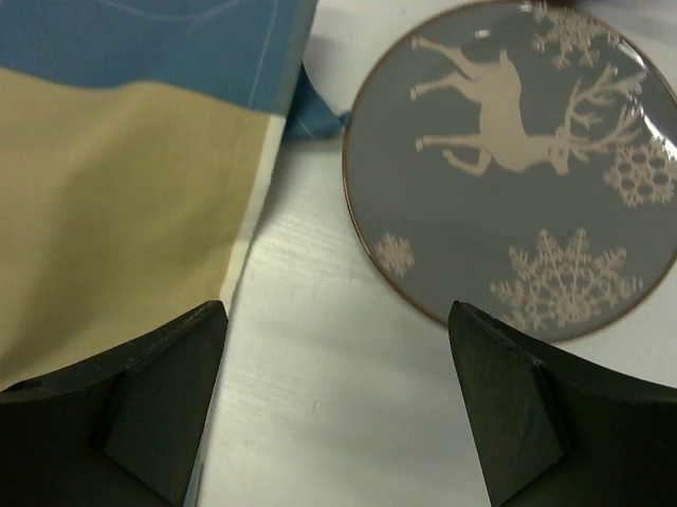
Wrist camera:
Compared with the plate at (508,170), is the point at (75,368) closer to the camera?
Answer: Yes.
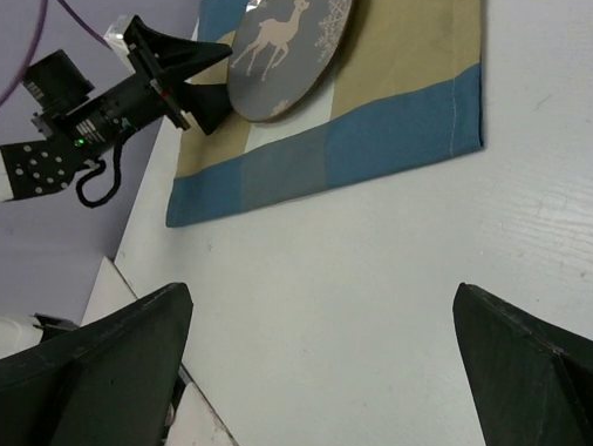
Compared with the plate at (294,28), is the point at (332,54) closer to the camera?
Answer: Yes.
